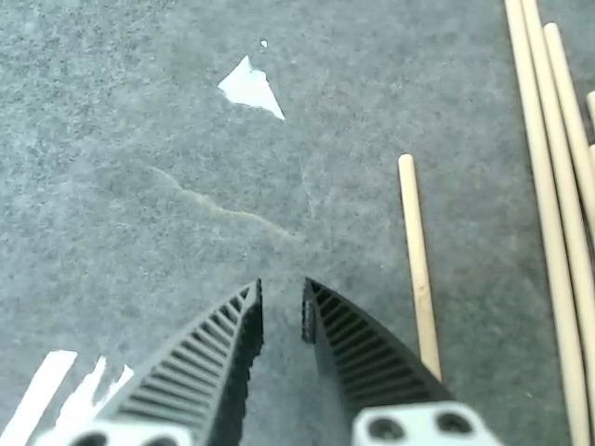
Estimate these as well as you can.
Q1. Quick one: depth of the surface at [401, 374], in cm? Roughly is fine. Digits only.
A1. 9

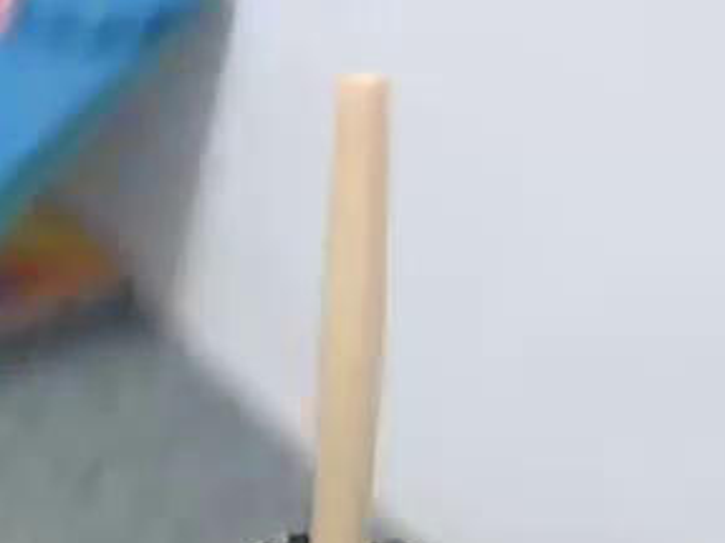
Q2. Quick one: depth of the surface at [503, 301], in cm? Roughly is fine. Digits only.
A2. 46

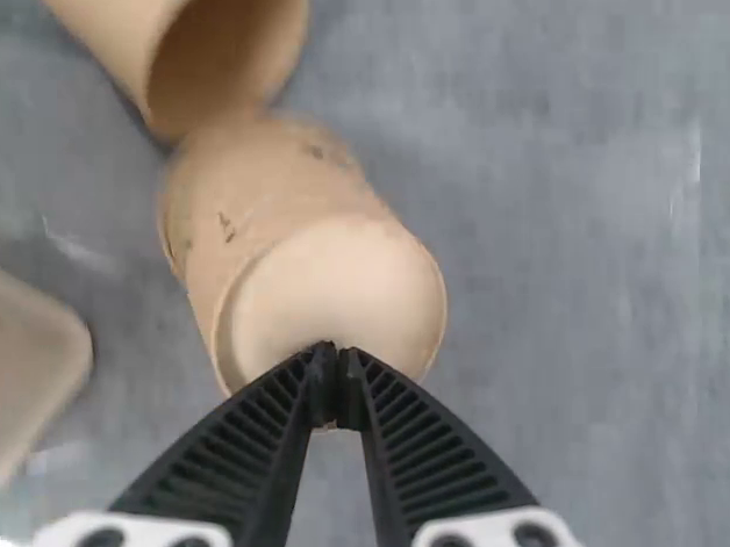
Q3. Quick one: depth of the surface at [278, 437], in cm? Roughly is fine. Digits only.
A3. 10

